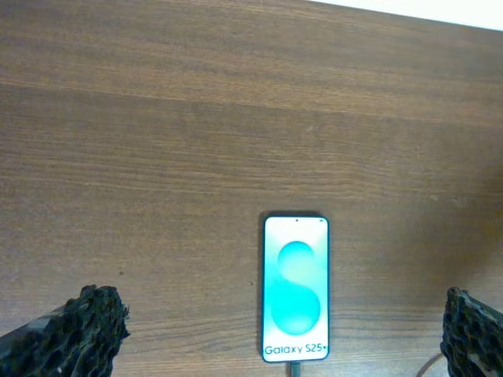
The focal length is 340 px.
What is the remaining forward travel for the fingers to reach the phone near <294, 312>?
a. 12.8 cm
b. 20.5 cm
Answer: b
